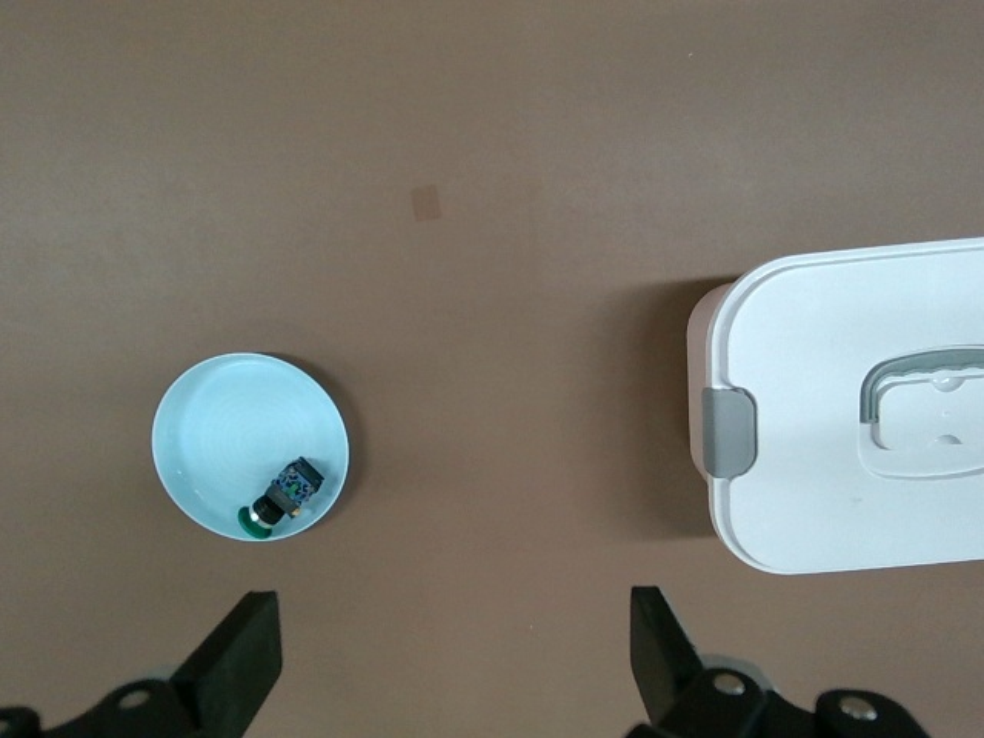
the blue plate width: 7.3 inches
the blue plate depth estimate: 22.5 inches
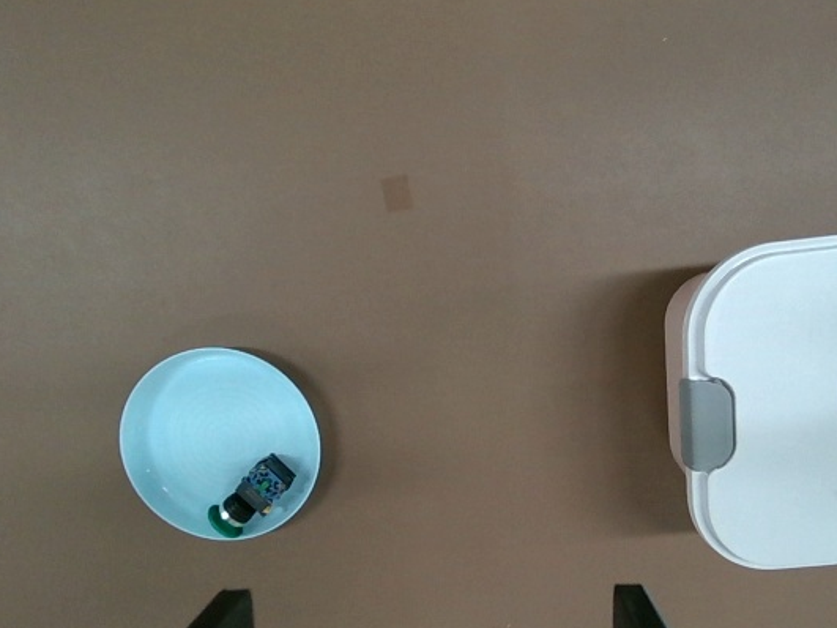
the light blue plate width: 7.4 inches
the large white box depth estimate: 17.0 inches
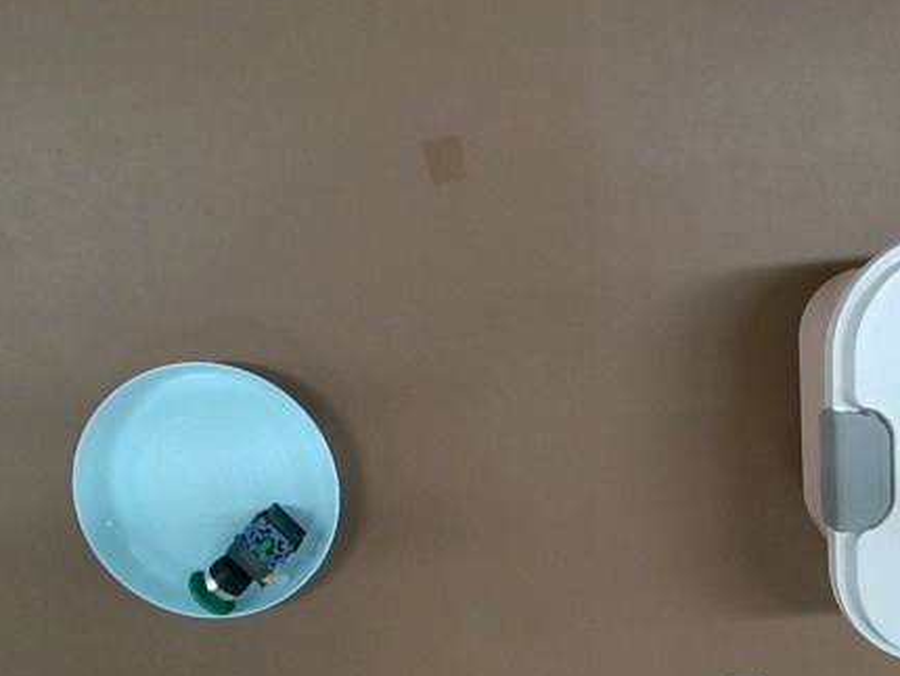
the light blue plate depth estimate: 22.6 inches
